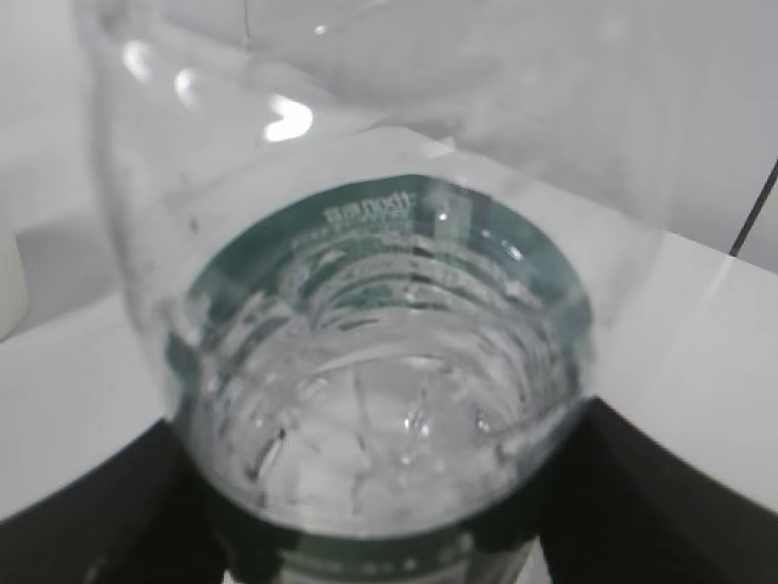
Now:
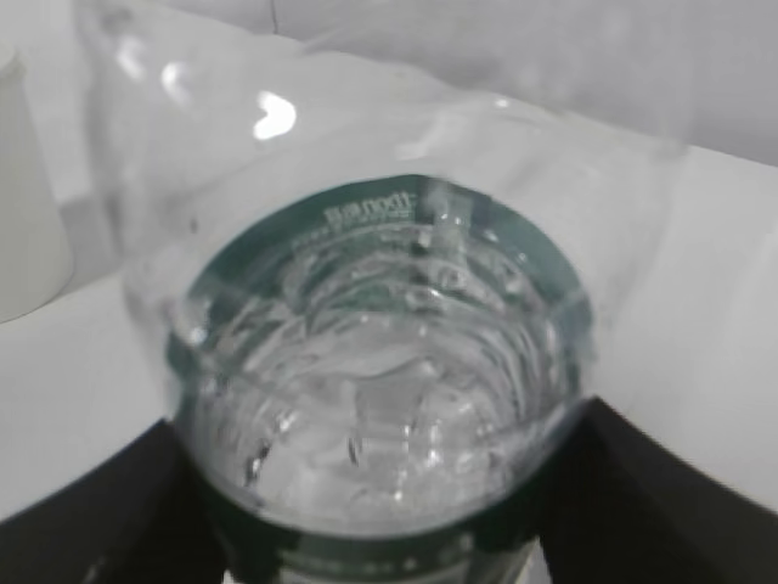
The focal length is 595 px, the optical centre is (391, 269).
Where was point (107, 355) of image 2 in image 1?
[58, 406]
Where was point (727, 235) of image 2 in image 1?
[657, 314]
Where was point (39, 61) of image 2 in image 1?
[4, 68]
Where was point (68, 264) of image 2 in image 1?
[24, 306]
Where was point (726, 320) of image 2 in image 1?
[648, 402]
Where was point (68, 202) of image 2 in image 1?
[26, 232]
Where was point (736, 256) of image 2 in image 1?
[663, 336]
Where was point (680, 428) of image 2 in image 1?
hidden
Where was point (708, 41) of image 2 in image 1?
[654, 125]
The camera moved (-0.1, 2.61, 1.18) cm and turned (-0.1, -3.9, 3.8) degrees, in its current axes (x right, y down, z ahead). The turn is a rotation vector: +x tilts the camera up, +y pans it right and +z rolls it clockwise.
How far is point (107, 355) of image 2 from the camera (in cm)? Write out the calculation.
In image 1: (58, 406)
Lens distortion: small
Without the rotation = (58, 406) rotated by (0.1, 3.9, -3.8) degrees = (119, 420)
Shift in y = 420 - 355 = 65 px
Pixels from centre = 420 - 269 = 151 px
Depth = (focal length * move down - pixels from centre * move ahead) / shift = (595 * 2.61 - 151 * 1.18) / 65 = (1552.95 - 178.18) / 65 = 1374.77 / 65 = 21.2 cm
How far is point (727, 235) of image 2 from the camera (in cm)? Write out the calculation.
In image 1: (657, 314)
Lens distortion: small
Without the rotation = (657, 314) rotated by (0.1, 3.9, -3.8) degrees = (710, 295)
Shift in y = 295 - 235 = 60 px
Pixels from centre = 295 - 269 = 26 px
Depth = (focal length * move down - pixels from centre * move ahead) / shift = (595 * 2.61 - 26 * 1.18) / 60 = (1552.95 - 30.68) / 60 = 1522.27 / 60 = 25.4 cm
